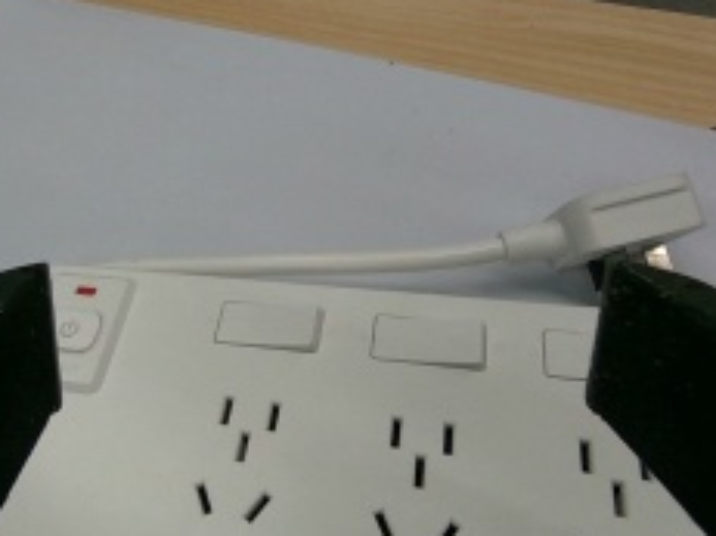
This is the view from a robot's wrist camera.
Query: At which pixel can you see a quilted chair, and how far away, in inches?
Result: No quilted chair visible.
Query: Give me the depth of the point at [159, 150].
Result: 10.6 in.
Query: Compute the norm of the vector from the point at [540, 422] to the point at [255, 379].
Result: 2.8 in.
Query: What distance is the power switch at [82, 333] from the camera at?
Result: 7.4 in.
